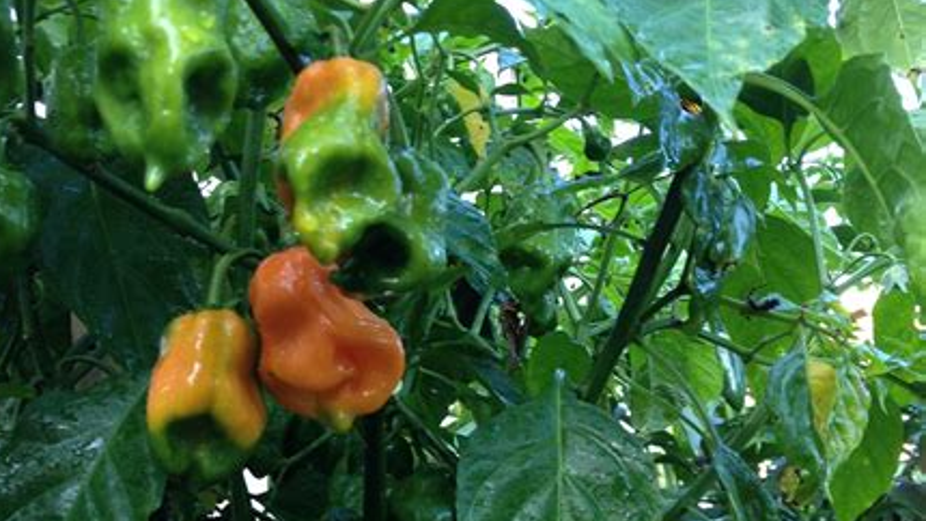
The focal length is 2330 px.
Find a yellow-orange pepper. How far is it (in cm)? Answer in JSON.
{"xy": [321, 343], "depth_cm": 70.0}
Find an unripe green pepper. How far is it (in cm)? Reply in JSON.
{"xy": [162, 52], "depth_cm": 59.6}
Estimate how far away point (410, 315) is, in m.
0.824
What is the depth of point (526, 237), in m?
0.867
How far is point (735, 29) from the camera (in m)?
0.625
